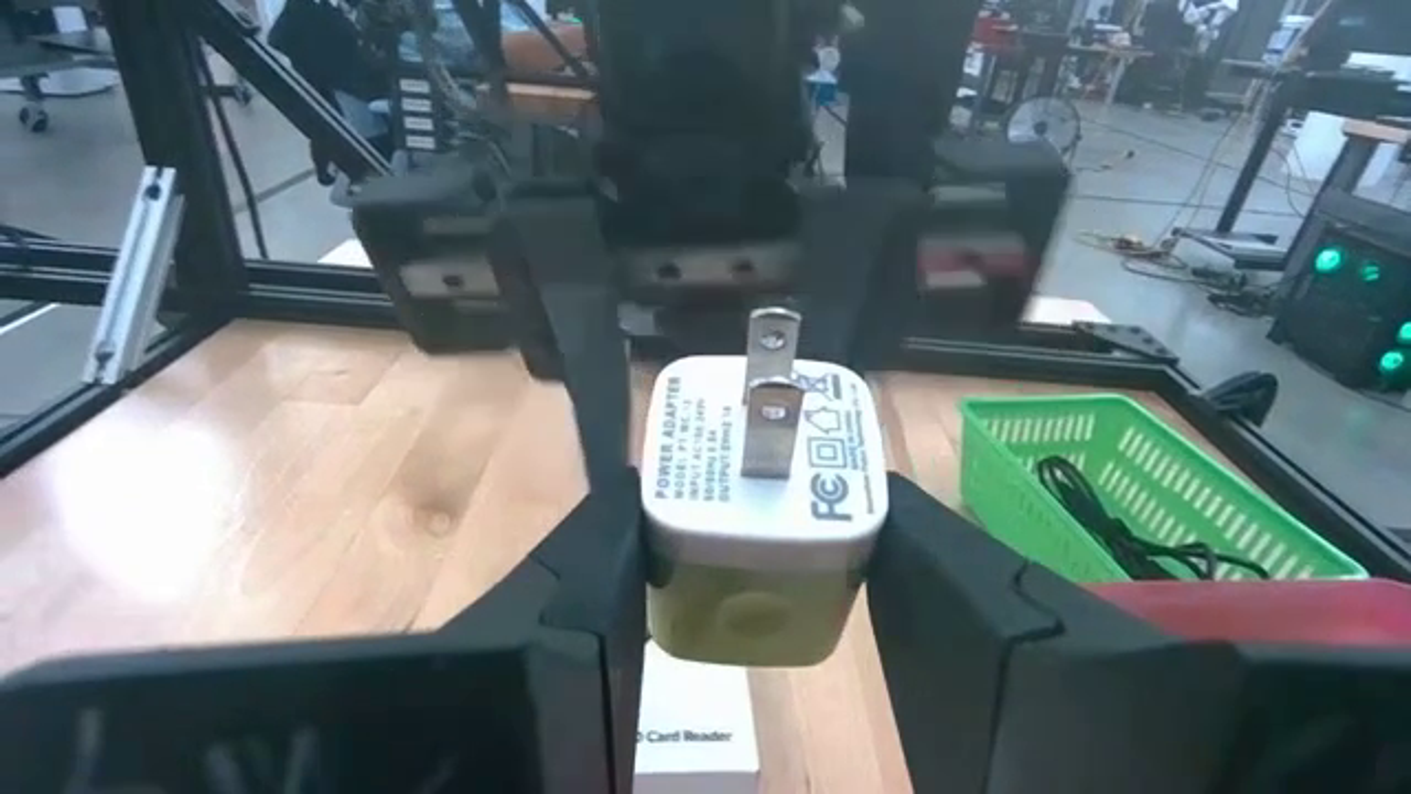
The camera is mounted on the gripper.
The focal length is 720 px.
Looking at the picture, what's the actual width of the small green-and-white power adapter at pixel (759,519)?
~3.1 cm
